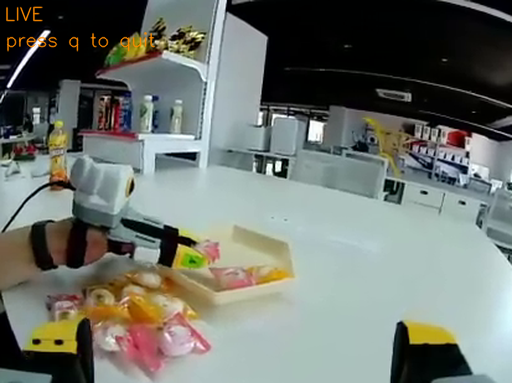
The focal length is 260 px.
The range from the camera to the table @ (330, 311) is 31.0 cm.
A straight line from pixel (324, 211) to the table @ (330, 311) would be 49.6 cm long.
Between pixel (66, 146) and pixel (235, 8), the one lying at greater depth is pixel (235, 8).
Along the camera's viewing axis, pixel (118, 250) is 27.5 cm out.
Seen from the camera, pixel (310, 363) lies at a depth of 21.8 cm.
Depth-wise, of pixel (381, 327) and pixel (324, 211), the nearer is pixel (381, 327).
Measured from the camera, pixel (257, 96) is 361.7 cm away.
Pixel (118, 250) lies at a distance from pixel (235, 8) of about 385.5 cm.
